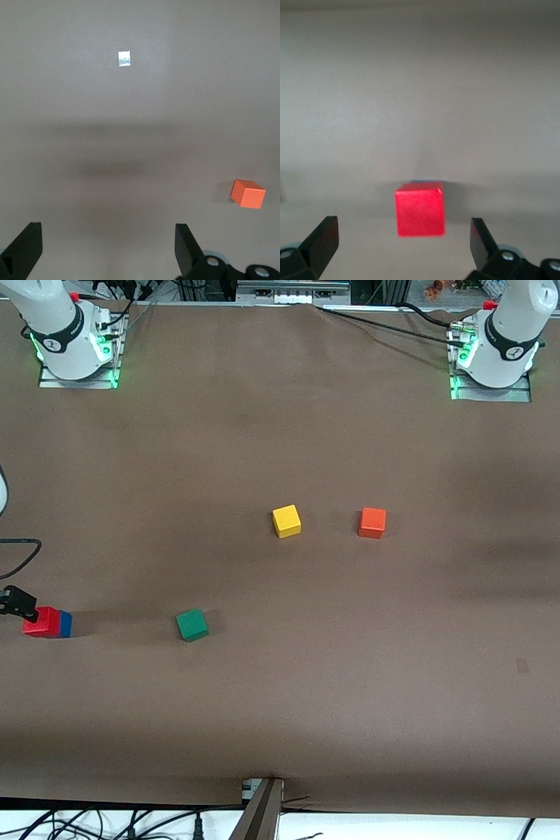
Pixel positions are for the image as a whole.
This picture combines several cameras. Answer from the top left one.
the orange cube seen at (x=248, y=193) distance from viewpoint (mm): 532
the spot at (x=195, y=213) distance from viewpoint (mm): 586
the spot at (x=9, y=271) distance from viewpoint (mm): 86
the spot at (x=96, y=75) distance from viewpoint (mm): 476
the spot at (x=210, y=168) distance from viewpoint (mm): 559
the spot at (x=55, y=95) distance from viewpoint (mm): 477
